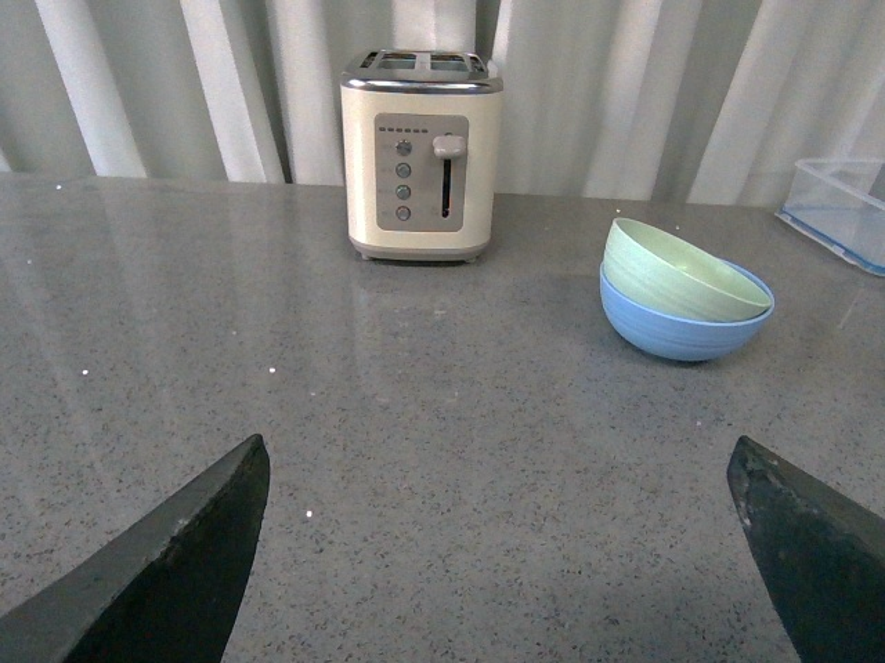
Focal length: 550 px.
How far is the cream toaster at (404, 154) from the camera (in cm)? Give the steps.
Actual size ≈ 14.3 cm
Endpoints: (345, 153), (497, 158)
Apparent size = √((497 - 345)² + (158 - 153)²) = 152 px
Depth = focal length · actual size / apparent size = 550 · 14.3 / 152 = 51.7 cm
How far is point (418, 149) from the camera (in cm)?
50.5
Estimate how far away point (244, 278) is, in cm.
54.5
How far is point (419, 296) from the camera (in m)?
0.528
